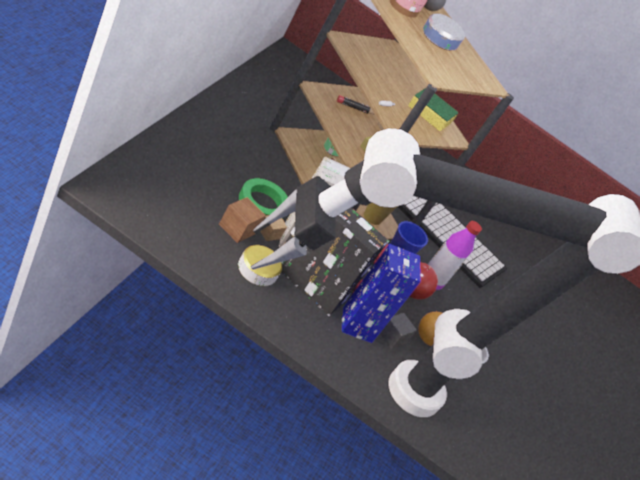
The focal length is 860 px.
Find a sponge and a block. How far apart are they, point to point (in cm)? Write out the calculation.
Sponge: at (436, 111), depth ~ 184.3 cm
Block: at (241, 219), depth ~ 177.2 cm
Difference in the image plane ~ 47.1 cm
Depth difference = 184.3 - 177.2 = 7.1 cm
Straight-line distance = sqrt(difference in the image plane**2 + depth difference**2) = sqrt(47.1**2 + 7.1**2) = 47.6 cm
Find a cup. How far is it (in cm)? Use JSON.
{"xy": [409, 237], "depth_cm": 200.1}
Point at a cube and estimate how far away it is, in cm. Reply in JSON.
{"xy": [274, 230], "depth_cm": 182.8}
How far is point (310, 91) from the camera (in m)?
2.028
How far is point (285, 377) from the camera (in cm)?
265.1
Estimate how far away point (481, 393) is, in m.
1.818
